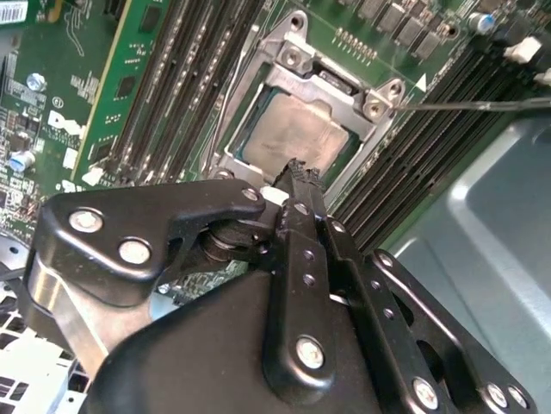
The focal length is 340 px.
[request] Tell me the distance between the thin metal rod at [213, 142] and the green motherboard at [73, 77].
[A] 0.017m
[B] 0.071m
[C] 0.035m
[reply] [B]
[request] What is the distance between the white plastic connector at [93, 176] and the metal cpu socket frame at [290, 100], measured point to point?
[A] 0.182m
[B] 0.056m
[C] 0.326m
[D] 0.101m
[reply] [D]
